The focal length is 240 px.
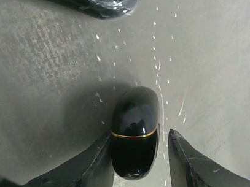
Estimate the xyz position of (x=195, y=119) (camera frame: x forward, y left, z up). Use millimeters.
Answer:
(202, -61, -23)

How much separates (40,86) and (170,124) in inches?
4.07

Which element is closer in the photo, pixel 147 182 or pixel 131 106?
pixel 131 106

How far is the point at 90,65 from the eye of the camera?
13.4 cm

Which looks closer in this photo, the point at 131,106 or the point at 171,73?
the point at 131,106

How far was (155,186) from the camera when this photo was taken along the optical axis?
7.40 inches

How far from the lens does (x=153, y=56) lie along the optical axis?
0.523 ft

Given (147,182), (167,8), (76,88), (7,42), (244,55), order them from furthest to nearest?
(244,55), (147,182), (167,8), (76,88), (7,42)

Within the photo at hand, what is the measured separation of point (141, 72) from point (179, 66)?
3.6cm

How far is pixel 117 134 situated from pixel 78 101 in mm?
30

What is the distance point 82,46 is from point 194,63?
96mm

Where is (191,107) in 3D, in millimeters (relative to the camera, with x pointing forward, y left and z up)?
(195, -55, -12)

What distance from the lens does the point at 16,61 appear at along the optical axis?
112 mm

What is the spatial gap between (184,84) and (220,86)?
0.05 m

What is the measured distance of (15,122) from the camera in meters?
0.12

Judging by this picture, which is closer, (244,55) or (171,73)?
(171,73)

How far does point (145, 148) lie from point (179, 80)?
74mm

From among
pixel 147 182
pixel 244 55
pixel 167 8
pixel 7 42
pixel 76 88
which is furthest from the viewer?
pixel 244 55

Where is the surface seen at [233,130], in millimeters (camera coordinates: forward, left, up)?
(247, -116, -39)

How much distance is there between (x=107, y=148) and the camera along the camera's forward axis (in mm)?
121

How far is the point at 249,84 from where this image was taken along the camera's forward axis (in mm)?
247

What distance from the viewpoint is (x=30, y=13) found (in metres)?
0.11

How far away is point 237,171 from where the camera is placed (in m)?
0.27
